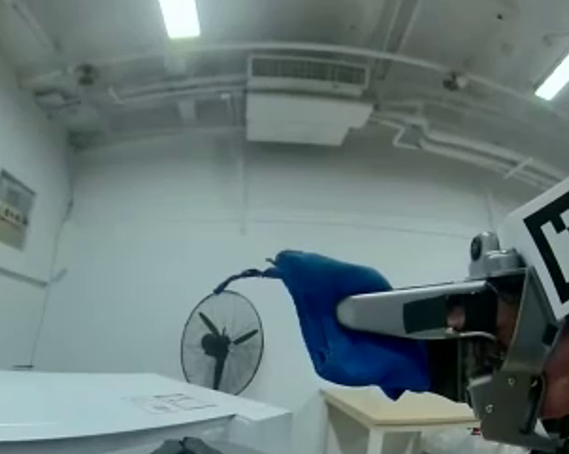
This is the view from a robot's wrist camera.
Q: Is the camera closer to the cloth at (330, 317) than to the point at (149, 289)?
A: yes
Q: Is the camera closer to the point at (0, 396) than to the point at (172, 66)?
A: yes
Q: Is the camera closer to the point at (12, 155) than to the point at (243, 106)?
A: yes
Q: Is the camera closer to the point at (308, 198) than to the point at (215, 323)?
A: no
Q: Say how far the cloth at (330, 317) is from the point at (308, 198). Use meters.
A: 2.52 meters
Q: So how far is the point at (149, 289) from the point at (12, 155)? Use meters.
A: 1.62 meters
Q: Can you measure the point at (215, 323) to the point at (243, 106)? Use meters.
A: 1.95 meters
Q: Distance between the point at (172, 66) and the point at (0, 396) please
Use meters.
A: 2.60 meters
